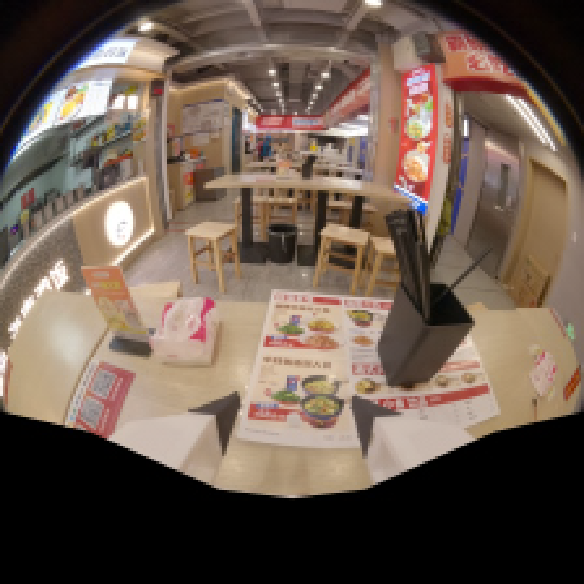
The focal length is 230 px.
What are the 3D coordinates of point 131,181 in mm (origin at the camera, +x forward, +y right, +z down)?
(1726, -1701, -1194)

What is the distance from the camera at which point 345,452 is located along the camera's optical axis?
0.691ft

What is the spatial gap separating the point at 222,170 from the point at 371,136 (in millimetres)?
3124

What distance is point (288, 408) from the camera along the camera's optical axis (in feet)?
0.848

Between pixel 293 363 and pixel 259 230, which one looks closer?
pixel 293 363

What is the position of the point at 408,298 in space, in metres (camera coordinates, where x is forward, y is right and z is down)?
(0.246, 0.137, 0.006)

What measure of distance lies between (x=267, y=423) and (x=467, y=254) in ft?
13.381

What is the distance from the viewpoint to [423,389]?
27.3 cm

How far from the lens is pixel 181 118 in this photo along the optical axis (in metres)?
3.246

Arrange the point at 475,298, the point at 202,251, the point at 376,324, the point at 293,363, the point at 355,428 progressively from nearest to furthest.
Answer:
the point at 355,428
the point at 293,363
the point at 376,324
the point at 202,251
the point at 475,298

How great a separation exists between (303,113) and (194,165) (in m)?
4.568

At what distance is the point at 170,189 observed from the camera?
331.9 centimetres

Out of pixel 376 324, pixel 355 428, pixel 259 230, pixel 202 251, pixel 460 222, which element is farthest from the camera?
pixel 460 222

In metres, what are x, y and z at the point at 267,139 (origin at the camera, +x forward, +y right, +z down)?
(5.880, -0.775, -4.803)

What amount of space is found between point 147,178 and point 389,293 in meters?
2.871

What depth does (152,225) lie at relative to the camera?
2.380 meters

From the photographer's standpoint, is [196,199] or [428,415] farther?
[196,199]

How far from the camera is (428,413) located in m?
0.241

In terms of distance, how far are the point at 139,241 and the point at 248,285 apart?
1.536 m

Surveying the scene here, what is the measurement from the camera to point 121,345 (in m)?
0.304

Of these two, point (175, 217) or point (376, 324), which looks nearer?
point (376, 324)

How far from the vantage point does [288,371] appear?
0.997 ft

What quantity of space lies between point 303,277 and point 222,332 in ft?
5.230
